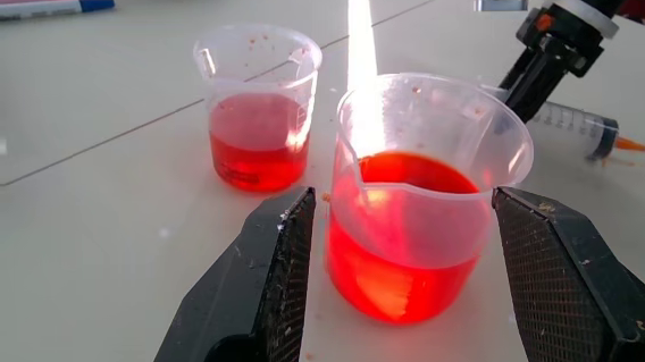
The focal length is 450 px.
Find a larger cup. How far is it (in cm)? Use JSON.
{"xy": [422, 191], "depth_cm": 17.9}
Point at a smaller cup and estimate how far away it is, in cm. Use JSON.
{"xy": [257, 103], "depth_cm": 25.9}
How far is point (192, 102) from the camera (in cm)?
36.2
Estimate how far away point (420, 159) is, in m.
0.268
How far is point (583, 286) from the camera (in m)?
0.064
